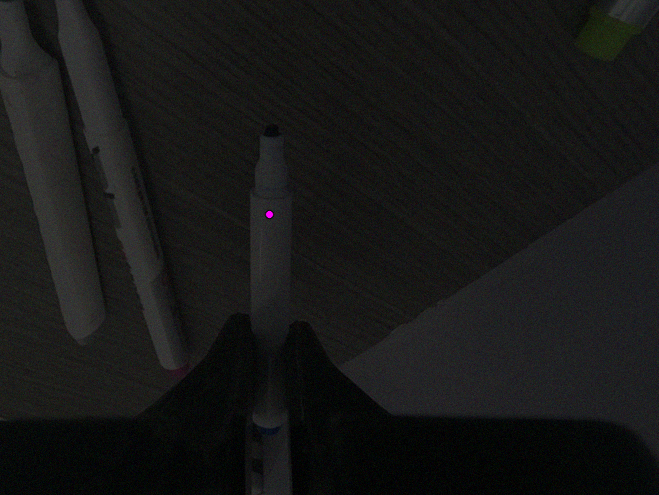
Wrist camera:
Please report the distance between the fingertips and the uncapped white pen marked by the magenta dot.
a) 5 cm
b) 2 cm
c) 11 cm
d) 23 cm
a) 5 cm
